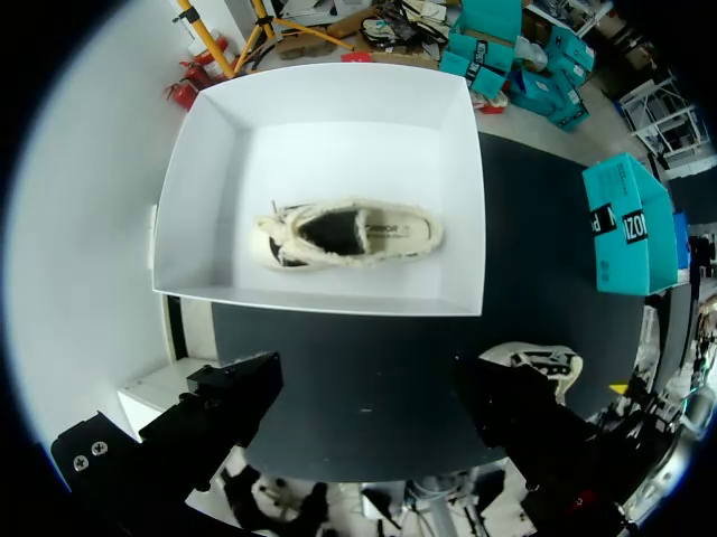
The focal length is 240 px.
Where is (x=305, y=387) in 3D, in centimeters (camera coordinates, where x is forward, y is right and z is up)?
(34.6, -9.8, -18.2)

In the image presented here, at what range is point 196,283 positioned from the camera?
29.9 cm

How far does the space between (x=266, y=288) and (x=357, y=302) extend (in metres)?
0.159

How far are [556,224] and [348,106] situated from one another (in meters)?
0.434

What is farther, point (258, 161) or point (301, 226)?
point (258, 161)

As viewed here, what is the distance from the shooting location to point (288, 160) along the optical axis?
33.9 cm

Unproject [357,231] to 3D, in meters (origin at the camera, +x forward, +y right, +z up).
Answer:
(0.263, -0.009, 0.050)

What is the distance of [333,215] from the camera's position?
0.268 m

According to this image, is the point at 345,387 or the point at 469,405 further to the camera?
the point at 345,387

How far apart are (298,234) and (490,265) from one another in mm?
293

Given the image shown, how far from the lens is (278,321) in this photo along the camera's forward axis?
34.4cm

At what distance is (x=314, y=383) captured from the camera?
0.346 meters

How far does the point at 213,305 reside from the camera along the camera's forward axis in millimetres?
344

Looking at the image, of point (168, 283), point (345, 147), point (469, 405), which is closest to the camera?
point (469, 405)

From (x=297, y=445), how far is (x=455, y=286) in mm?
395

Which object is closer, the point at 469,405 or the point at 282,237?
the point at 469,405

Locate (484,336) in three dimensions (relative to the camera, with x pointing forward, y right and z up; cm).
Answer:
(34.8, 19.6, -10.0)

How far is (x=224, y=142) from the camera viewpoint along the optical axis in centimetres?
31.1

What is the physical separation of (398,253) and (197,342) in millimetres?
1379

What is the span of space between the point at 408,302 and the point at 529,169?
36.0 cm

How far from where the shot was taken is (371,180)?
0.340m

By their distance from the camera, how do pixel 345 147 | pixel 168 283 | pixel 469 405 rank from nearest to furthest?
1. pixel 469 405
2. pixel 168 283
3. pixel 345 147

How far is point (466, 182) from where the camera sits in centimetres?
23.8
